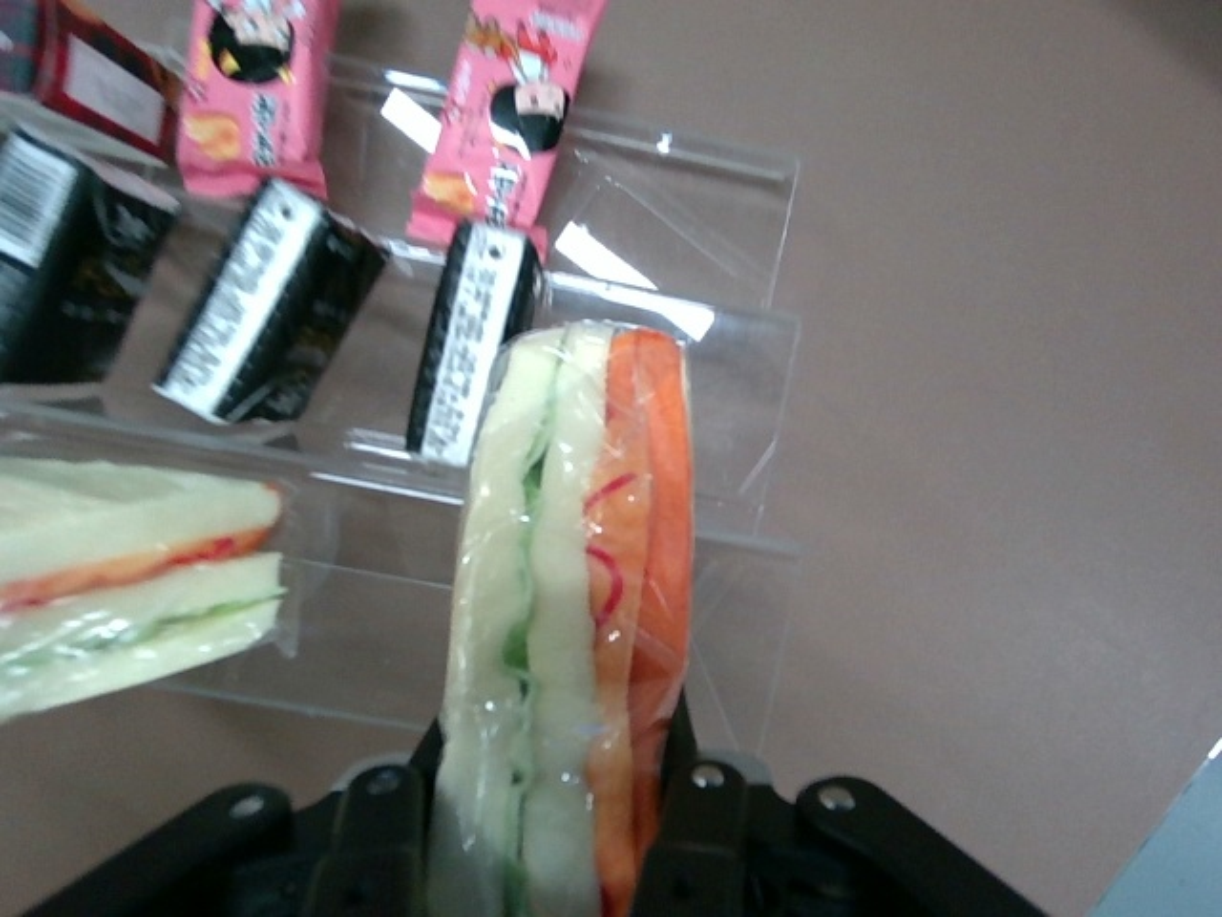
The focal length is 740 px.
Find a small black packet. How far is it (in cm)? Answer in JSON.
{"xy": [294, 276], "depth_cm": 22.3}
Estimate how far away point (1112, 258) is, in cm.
38.5
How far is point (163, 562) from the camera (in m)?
0.191
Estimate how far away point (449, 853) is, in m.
0.113
